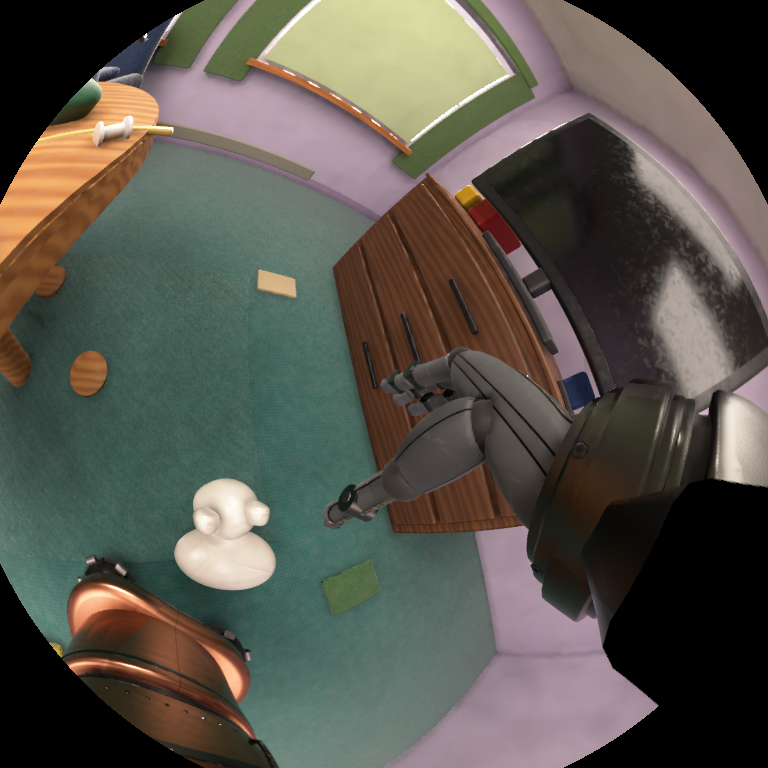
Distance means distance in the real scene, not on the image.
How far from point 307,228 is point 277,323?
0.928 m

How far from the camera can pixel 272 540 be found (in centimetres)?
71.4

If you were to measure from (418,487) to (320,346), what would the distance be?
1.209m

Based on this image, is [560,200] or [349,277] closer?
[560,200]

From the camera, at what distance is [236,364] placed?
0.879 metres

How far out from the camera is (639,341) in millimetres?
502

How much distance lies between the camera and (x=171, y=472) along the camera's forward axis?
573 millimetres

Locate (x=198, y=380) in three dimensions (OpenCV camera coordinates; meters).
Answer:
(-0.664, -0.013, 0.747)

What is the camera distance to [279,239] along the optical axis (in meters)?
1.293

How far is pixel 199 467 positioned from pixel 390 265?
1.154m

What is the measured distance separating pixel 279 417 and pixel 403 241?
3.209ft

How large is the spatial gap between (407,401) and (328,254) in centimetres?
169.7

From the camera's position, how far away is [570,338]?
46.32 inches

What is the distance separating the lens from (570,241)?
0.645 meters

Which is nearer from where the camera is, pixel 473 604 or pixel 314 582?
pixel 314 582

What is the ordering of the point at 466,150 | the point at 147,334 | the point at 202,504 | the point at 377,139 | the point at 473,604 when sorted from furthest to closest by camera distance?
the point at 466,150
the point at 377,139
the point at 473,604
the point at 147,334
the point at 202,504

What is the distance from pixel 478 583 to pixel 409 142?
350.1cm

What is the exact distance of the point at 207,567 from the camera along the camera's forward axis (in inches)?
16.74

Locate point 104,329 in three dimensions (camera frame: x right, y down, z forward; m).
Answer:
(-0.999, -0.195, 0.499)

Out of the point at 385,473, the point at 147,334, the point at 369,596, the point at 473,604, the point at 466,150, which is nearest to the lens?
the point at 385,473

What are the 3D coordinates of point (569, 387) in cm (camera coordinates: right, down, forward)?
(71.6, 1.4, 80.6)

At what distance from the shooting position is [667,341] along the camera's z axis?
42.5cm

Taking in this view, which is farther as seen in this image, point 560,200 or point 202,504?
point 560,200
